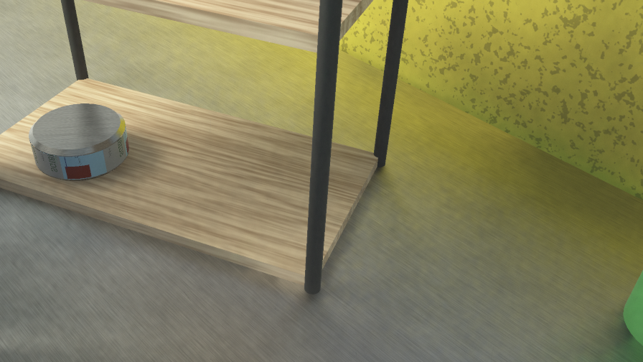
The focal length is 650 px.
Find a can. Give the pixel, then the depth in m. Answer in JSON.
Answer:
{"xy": [79, 141], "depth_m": 0.579}

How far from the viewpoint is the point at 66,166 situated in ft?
1.887

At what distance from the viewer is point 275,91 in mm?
757

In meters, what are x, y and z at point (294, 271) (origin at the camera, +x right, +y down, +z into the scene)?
(-0.021, 0.072, 0.517)

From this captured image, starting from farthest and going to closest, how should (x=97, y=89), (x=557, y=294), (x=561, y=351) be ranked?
(x=97, y=89) → (x=557, y=294) → (x=561, y=351)

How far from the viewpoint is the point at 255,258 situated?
1.725 ft

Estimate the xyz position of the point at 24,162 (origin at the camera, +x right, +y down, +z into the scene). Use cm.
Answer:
(-27.7, -1.7, 60.8)

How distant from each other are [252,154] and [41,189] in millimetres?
194

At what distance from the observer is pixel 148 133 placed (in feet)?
2.154

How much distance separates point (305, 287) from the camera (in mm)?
514

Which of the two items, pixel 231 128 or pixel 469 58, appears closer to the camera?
pixel 231 128

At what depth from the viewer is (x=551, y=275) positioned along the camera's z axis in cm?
54.5

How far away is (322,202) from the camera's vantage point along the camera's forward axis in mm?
456

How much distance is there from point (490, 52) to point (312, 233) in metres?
0.374

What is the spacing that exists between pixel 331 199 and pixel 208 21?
229mm

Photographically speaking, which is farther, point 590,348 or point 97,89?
point 97,89

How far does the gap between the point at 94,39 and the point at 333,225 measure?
46.3 cm

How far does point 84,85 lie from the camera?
0.722m
